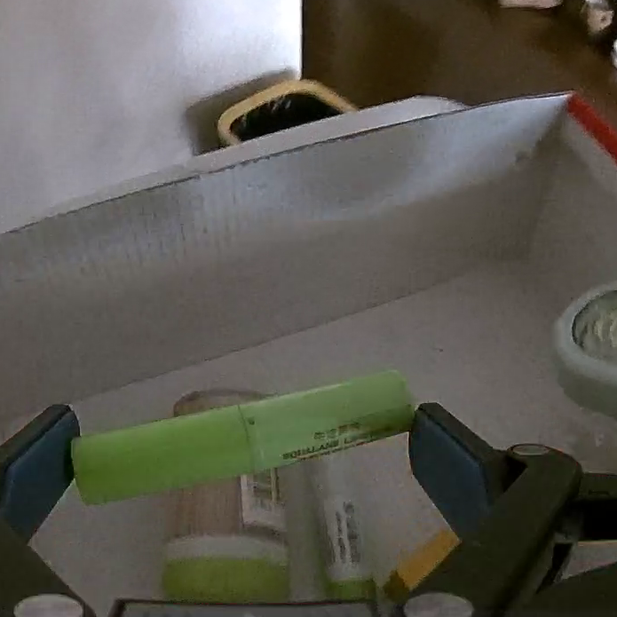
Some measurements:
- How far away from the viewer does the green tube at (x=288, y=428) sit (centimetres)?
= 13.5
- I'm curious how wide the green tube at (x=288, y=428) is. Report lengths in centimetres.
= 1.5
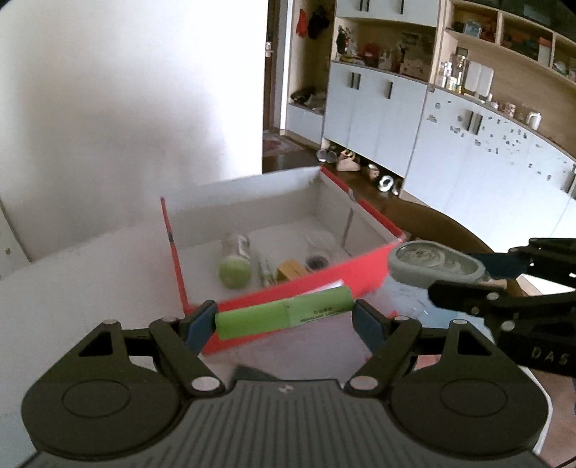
- How far away from the viewer does the red box at (x=277, y=207) sit (centimetres)?
= 45.2
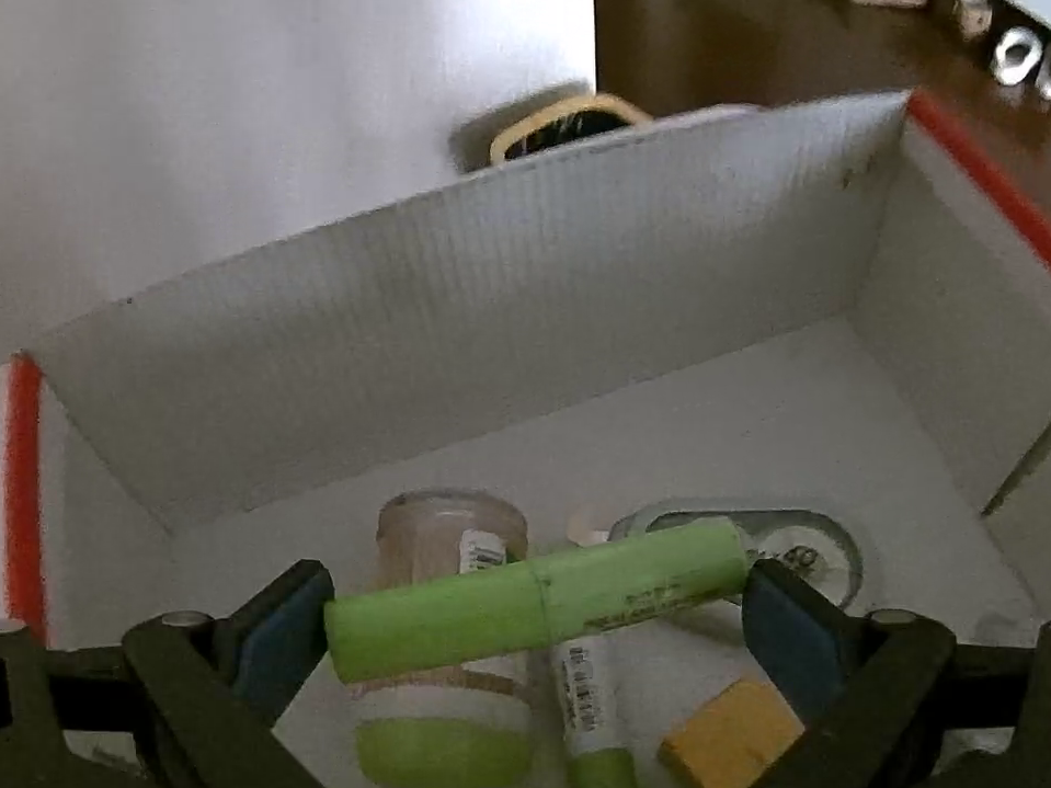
- How far away from the viewer does the green tube at (x=545, y=598) sit (centimetres)?
= 13.3
